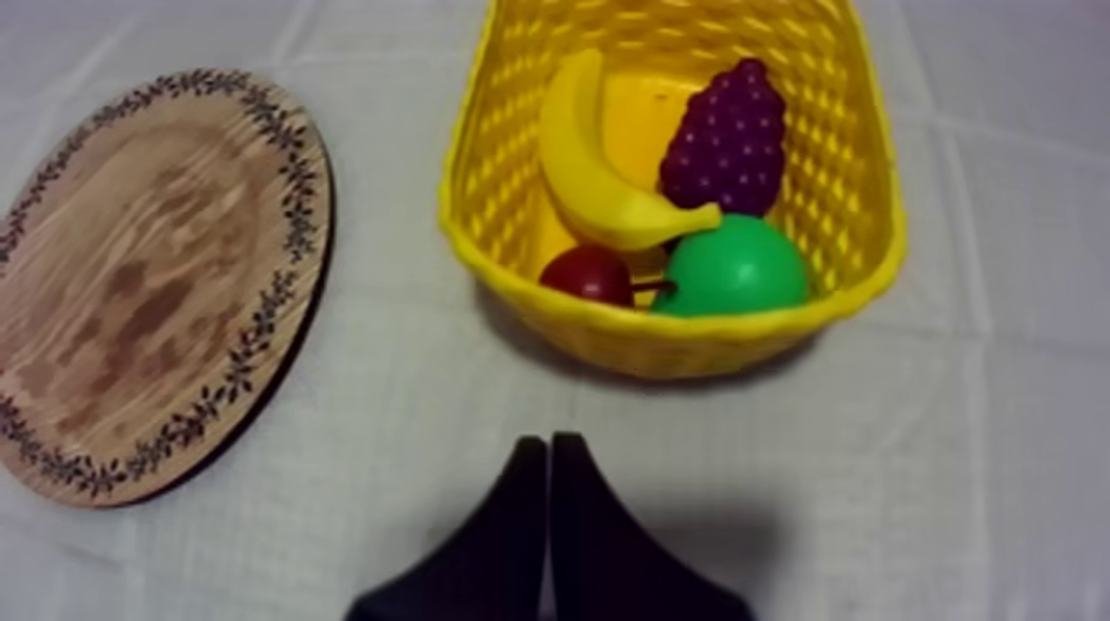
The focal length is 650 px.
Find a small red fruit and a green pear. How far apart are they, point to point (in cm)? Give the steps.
Small red fruit: pixel (587, 273), depth ≈ 28.3 cm
Green pear: pixel (730, 266), depth ≈ 28.0 cm
Gap across the image ≈ 6.4 cm
Depth gap = 28.3 - 28.0 = 0.3 cm
Distance = √(gap across the image² + depth gap²) = √(6.4² + 0.3²) = 6.4 cm
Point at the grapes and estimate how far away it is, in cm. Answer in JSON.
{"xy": [729, 139], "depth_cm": 31.2}
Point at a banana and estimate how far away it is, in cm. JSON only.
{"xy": [595, 172], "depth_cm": 32.2}
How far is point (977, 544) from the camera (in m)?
0.274
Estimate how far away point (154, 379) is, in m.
0.309
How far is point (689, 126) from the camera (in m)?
0.320
